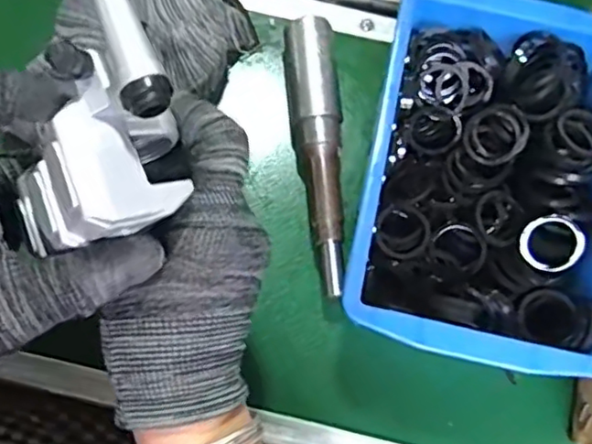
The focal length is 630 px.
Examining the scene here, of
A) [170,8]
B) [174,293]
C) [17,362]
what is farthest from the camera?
[170,8]

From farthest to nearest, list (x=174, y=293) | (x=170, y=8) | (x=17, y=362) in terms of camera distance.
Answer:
(x=170, y=8)
(x=17, y=362)
(x=174, y=293)

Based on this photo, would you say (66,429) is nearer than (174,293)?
No

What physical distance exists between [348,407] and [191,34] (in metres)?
0.24

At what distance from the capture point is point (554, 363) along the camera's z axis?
31.2cm

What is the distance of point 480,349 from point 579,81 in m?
0.19

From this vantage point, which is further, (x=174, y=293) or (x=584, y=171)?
(x=584, y=171)

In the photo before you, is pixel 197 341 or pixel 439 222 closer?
pixel 197 341

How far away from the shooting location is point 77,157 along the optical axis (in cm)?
22.0

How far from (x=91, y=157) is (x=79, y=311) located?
0.06 meters

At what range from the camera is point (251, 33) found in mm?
404

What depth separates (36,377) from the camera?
34.7 cm

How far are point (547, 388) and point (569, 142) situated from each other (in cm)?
14.2

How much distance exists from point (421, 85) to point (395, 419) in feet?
0.64

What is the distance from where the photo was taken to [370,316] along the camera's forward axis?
0.31 m

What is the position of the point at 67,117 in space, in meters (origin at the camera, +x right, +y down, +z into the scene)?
(-0.083, -0.038, 0.222)

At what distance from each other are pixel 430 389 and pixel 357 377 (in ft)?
0.14

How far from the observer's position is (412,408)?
36.0 centimetres

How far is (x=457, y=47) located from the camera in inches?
14.58

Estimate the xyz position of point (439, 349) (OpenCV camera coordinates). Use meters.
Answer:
(0.070, 0.062, 0.310)

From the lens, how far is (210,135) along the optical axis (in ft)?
0.82

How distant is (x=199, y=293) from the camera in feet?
0.80

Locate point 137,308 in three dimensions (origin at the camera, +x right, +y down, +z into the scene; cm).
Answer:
(-6.3, 3.4, 24.5)
